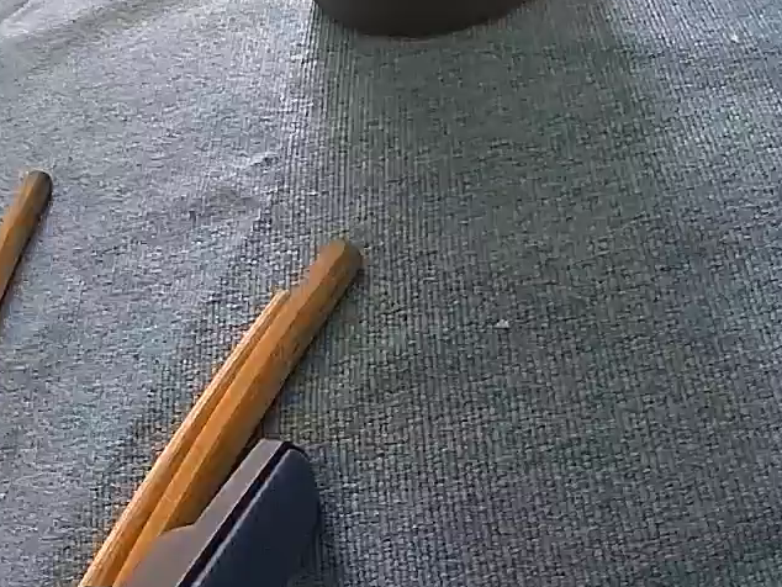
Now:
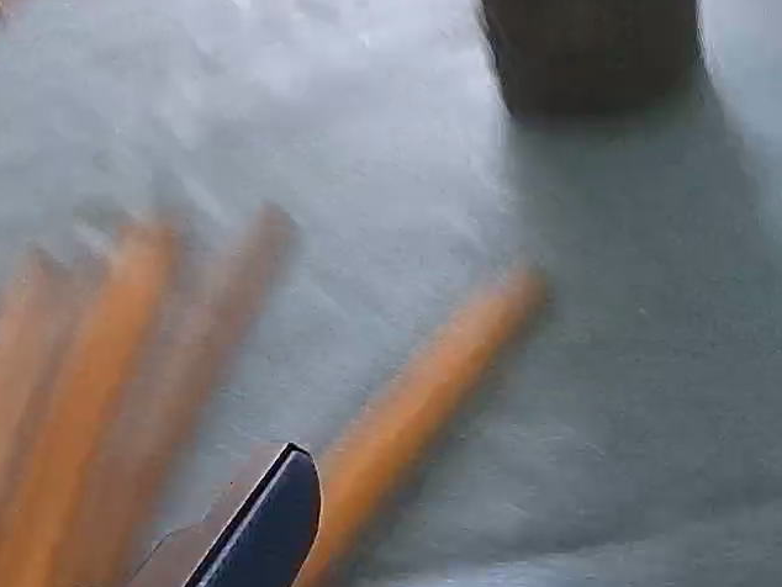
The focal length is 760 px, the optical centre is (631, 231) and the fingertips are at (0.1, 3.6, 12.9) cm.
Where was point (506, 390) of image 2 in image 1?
[304, 423]
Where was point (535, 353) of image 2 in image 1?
[345, 367]
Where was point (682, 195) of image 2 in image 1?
[550, 129]
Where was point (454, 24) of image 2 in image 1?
out of view
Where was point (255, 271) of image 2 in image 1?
[11, 259]
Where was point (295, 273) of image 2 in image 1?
[55, 260]
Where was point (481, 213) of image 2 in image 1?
[284, 169]
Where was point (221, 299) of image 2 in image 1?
out of view
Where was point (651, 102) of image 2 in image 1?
[514, 10]
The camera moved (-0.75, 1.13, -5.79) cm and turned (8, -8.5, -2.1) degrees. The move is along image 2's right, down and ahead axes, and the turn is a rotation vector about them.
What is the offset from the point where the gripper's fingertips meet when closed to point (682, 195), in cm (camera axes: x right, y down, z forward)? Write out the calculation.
In image 1: (550, 129)
Lens distortion: small
With the camera's turn undone = (550, 129) rotated by (-8, 8.5, 2.1) degrees = (665, 235)
Shift in y = 235 - 195 = 40 px
Pixels from centre = 235 - 231 = 4 px
Depth = (focal length · move down - pixels from centre · move ahead) / shift = (760 · 1.13 - 4 · (-5.79)) / 40 = (858.8 - (-23.16)) / 40 = 881.96 / 40 = 22.0 cm
Right of the camera = (x - centre x) · depth / focal length = (682 - 631) · 22.0 / 760 = 1.5 cm
Down from the camera = (y - centre y) · depth / focal length = (195 - 231) · 22.0 / 760 = -1.0 cm
From the fingertips = (right, down, depth) - fingertips = (1.5, -1.0, 22.0) - (0.1, 3.6, 12.9) = (1.4, -4.6, 9.1) cm
Between the fingers? no
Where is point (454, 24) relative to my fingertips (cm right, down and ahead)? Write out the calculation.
In image 1: out of view, so can't triangulate
Depth by eye ≈ 30.1 cm
Right of the camera ≈ -7.3 cm
Down from the camera ≈ -8.6 cm
From the fingertips = (right, down, depth) - fingertips = (-7.3, -8.6, 30.1) - (0.1, 3.6, 12.9) = (-7.4, -12.2, 17.2) cm
Between the fingers? no
